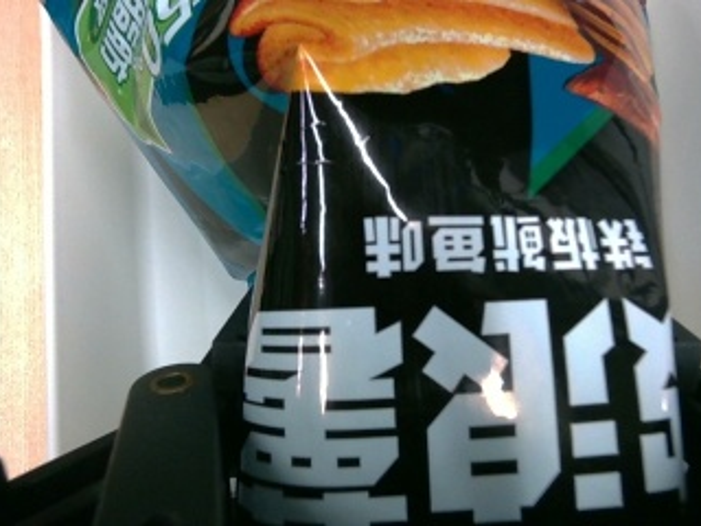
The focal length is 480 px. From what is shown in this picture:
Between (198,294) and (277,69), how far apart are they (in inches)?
4.65

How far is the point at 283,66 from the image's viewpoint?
6.6 centimetres

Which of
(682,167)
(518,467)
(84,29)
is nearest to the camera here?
(518,467)

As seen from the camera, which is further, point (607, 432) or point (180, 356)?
point (180, 356)

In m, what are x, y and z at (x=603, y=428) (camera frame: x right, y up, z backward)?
(0.033, -0.022, -0.060)

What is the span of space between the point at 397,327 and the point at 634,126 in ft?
0.147

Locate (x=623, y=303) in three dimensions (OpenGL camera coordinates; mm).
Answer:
(37, -5, -61)

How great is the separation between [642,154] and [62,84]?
16.8cm

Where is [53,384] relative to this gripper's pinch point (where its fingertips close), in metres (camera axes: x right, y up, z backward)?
(-0.100, -0.027, -0.028)

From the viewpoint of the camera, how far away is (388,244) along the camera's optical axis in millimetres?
61

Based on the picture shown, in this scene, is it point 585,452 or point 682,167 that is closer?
point 585,452

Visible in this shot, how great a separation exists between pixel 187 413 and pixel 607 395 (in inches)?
2.27

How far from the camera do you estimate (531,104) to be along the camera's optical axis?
64mm

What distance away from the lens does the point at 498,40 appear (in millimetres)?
64

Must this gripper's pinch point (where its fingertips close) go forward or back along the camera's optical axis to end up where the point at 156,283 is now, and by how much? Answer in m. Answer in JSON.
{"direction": "forward", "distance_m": 0.059}

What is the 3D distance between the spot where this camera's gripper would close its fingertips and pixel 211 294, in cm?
8.9

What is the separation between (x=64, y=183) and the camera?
15.3 cm

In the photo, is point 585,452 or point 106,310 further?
point 106,310

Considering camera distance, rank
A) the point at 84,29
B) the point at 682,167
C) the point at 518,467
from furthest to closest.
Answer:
the point at 682,167 → the point at 84,29 → the point at 518,467

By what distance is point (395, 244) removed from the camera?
61mm

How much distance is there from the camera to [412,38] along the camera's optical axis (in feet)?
0.211

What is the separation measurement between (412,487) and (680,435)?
1.51 inches

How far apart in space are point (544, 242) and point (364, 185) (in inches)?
0.98

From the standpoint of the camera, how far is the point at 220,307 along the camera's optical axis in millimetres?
169

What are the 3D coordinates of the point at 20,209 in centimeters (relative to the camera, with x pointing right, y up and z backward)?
(-11.4, 1.9, -17.4)

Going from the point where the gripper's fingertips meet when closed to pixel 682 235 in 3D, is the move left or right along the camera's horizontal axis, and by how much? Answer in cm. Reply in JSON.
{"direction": "right", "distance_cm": 9.1}

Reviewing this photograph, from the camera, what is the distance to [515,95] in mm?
64
